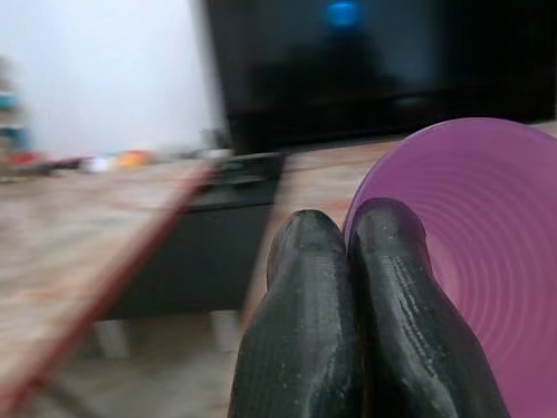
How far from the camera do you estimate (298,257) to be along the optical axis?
0.076 meters

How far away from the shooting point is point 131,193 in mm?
867

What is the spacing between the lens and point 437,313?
0.208 ft

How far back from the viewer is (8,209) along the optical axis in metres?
0.900

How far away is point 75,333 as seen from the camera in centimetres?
45.2

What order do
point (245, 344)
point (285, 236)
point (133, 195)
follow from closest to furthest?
point (245, 344), point (285, 236), point (133, 195)

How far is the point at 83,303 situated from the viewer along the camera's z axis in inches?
18.95

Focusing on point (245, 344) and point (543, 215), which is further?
point (543, 215)

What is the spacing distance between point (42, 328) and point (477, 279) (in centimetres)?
42.5

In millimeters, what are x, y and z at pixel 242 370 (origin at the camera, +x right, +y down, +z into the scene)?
(-5, 22, 63)

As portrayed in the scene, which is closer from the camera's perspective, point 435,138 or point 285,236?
point 285,236

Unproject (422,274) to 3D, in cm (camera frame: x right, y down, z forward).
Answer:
(2.3, 1.0, 7.0)

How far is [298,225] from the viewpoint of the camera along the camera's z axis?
91mm

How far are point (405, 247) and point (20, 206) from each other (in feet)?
3.221

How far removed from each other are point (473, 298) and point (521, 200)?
3.5 centimetres

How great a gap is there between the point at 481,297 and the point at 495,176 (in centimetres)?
3.9

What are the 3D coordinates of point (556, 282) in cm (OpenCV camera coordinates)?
(7.8, 2.0, 11.9)

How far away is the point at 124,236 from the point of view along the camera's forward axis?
642 millimetres

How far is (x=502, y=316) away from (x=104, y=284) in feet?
1.550

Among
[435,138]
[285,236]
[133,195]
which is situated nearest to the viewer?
[285,236]

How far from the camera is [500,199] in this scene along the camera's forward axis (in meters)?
0.126

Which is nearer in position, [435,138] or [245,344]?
[245,344]
